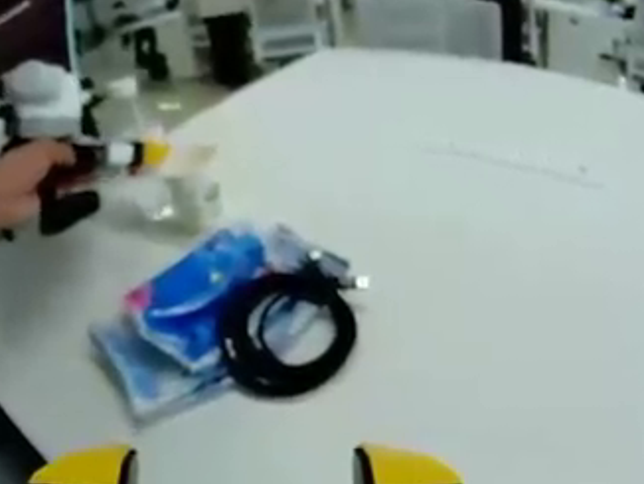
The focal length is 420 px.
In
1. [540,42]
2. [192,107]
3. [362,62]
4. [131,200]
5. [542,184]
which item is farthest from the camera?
[192,107]

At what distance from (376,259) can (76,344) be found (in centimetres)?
29.3

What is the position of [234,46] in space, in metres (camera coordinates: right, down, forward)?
(-0.656, -1.626, 3.139)

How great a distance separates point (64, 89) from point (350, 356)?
34.6cm

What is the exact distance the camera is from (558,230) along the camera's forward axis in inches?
16.04

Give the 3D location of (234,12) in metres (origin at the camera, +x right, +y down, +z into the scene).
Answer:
(-0.610, -1.839, 2.933)

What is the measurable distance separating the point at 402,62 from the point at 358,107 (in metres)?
0.369

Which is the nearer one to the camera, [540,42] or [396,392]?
[396,392]

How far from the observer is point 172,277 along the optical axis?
13.72 inches

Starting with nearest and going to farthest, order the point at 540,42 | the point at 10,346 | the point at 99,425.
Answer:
the point at 99,425, the point at 10,346, the point at 540,42

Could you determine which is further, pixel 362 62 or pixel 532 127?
pixel 362 62

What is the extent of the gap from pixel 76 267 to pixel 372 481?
449 mm

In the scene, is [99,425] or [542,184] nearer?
[99,425]

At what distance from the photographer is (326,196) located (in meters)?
0.492

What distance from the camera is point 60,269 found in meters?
0.421

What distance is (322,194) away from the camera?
1.630 ft

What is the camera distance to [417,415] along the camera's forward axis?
0.262m

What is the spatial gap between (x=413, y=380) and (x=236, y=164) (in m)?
0.410

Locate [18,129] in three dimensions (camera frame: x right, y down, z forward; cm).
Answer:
(-26.6, -10.8, 29.5)

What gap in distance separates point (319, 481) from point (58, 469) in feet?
0.635

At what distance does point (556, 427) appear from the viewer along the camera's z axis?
0.239 metres

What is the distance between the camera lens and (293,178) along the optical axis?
0.535m

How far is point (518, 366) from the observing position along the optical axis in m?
0.284
